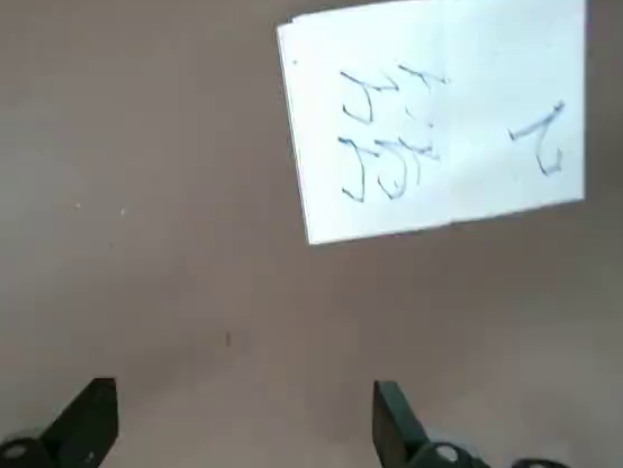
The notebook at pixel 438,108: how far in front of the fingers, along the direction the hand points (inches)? 11.0
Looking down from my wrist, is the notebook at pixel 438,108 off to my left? No
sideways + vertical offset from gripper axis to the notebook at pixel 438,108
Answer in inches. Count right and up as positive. [6.4, 5.7]
